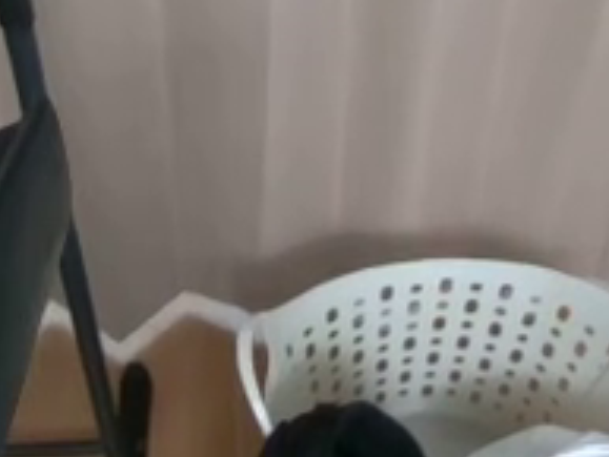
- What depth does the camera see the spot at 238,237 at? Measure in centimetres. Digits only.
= 134.6
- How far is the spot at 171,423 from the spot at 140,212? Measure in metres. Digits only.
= 0.296
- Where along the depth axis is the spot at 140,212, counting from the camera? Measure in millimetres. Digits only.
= 1284
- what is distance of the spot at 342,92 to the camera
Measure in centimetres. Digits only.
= 118.4
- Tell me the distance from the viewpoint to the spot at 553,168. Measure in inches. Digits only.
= 50.4
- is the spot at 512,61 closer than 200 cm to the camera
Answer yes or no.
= yes
